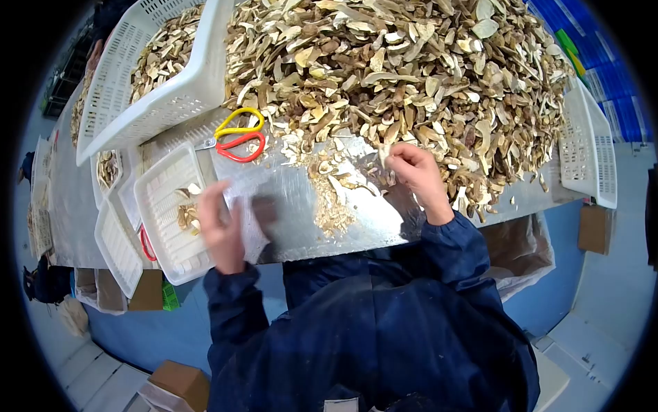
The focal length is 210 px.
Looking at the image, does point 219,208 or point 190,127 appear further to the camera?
point 190,127

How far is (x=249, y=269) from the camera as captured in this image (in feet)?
1.003

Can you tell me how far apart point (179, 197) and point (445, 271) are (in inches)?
21.28

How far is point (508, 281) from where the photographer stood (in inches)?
18.50

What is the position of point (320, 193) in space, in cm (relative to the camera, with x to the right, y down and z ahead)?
(-1.6, -2.3, 38.3)

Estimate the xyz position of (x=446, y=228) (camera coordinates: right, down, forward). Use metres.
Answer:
(0.181, 0.033, 0.292)

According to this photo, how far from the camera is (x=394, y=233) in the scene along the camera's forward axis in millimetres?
393

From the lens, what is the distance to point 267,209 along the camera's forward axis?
0.391m

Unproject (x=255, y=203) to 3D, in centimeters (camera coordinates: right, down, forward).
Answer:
(-14.0, -0.6, 39.1)

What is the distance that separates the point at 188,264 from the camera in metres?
0.398

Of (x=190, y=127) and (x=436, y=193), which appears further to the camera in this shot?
(x=190, y=127)

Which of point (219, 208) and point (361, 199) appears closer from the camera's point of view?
point (219, 208)

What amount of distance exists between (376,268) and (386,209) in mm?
126

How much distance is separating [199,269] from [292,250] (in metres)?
0.222

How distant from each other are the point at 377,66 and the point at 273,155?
0.782 feet

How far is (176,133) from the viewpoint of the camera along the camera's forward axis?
377mm

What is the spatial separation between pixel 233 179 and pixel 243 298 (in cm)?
22.3

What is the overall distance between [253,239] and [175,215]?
19.9 centimetres

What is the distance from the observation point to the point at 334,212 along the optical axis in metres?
0.383

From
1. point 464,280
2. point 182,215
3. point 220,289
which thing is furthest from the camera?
point 182,215

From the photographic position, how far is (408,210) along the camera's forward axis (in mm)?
391

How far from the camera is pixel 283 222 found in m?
0.393

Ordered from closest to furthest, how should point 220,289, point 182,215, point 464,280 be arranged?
point 220,289 → point 464,280 → point 182,215
